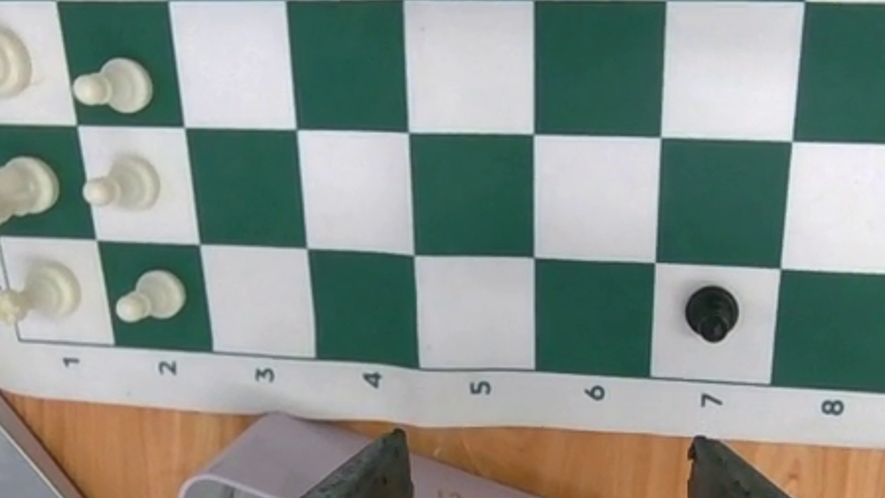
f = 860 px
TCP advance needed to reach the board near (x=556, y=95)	13.1 cm
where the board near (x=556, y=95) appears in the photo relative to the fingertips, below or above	above
